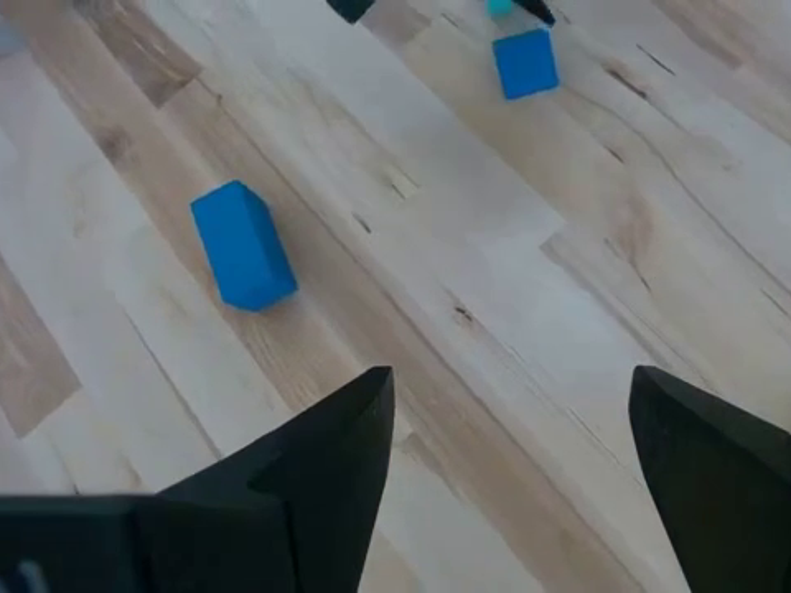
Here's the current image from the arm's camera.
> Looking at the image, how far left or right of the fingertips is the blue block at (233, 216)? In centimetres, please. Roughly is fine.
left: 13 centimetres
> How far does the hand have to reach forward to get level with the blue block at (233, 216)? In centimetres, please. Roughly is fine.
18 centimetres
